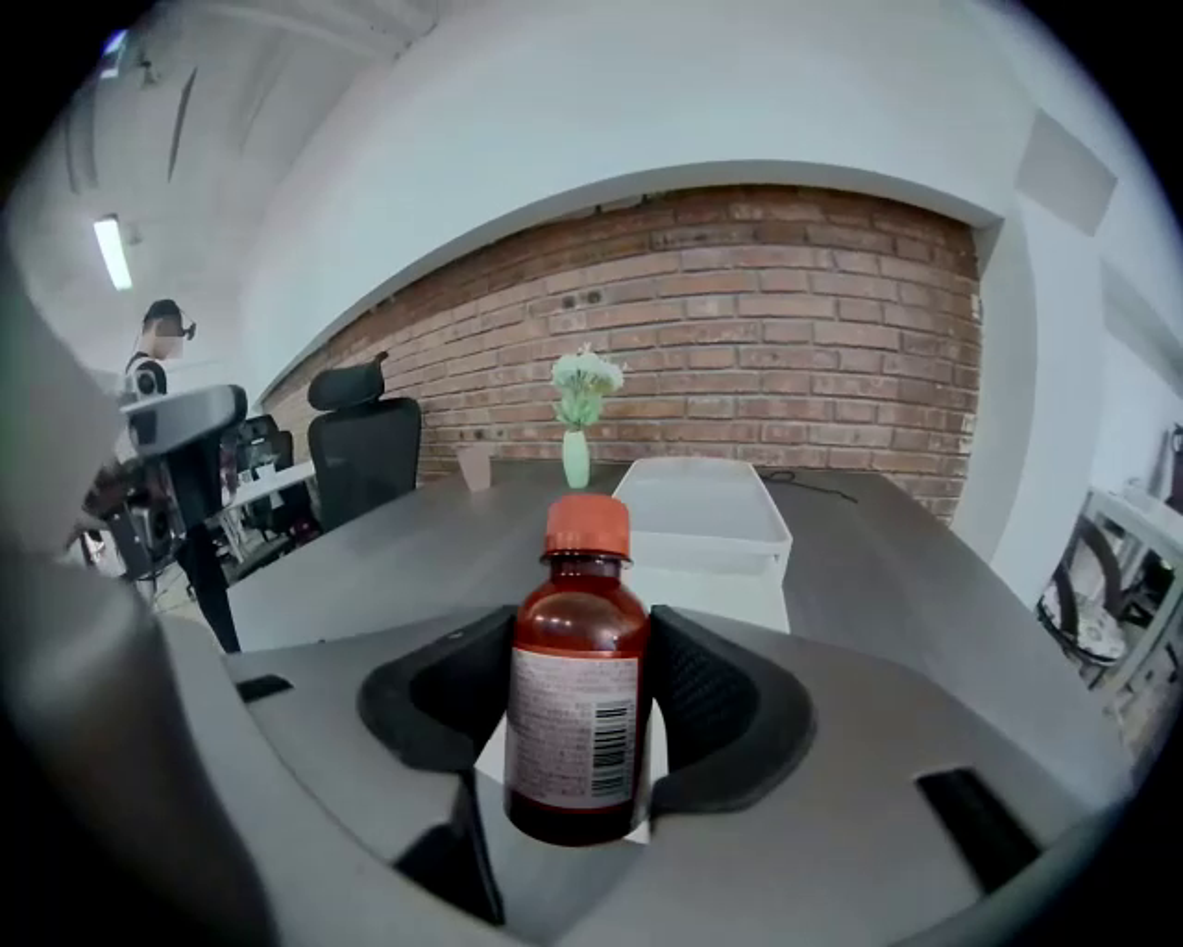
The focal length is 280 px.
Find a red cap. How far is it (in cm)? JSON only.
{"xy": [585, 520], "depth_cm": 8.9}
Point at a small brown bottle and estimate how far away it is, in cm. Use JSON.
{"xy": [581, 633], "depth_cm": 7.2}
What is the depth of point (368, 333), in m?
1.029
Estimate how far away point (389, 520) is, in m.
0.547
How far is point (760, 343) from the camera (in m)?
0.559
